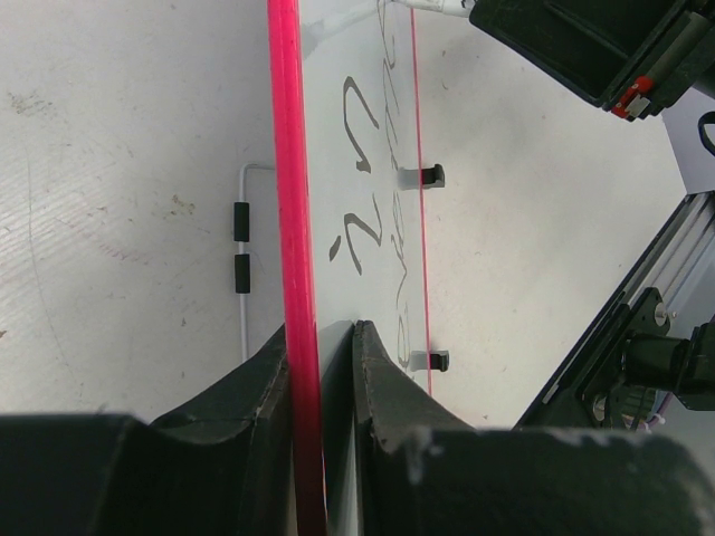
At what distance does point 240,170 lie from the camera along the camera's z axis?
0.33 m

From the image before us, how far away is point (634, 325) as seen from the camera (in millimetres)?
584

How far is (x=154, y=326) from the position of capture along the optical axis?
298 mm

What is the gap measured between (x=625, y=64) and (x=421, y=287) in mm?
209

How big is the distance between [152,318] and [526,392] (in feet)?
1.21

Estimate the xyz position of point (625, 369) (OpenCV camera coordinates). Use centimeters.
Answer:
(31.2, 11.8, 56.6)

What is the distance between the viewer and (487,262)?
459mm

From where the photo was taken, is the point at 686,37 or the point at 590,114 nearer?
the point at 686,37

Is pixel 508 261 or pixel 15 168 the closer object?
pixel 15 168

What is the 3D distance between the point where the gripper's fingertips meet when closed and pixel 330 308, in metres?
0.04

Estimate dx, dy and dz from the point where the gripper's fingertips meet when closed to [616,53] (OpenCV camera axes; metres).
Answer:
(0.127, -0.118, 0.075)

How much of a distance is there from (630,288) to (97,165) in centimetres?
58.4

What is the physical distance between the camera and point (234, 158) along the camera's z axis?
12.81 inches

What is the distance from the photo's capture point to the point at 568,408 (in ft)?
1.72

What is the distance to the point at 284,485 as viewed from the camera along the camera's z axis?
90mm

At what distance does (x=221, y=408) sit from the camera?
79 millimetres

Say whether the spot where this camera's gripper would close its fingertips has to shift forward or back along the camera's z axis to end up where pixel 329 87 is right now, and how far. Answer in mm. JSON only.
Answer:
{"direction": "back", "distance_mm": 23}

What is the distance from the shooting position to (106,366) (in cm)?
28.3

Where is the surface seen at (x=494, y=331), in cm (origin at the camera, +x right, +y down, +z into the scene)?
(13.1, 6.0, 46.5)

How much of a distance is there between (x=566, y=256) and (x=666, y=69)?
1.087 ft

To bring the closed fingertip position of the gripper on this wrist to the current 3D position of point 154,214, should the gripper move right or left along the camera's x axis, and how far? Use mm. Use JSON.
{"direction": "left", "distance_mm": 118}

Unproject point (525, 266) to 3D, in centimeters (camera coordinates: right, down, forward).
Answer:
(16.9, -0.2, 48.9)

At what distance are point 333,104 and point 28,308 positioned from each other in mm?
231

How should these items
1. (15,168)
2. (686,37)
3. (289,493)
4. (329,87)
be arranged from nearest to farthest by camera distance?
(289,493) → (329,87) → (686,37) → (15,168)

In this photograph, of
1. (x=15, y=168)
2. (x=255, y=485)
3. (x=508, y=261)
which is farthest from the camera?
(x=508, y=261)

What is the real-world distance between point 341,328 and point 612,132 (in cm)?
57.0

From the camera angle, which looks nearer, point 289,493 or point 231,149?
point 289,493
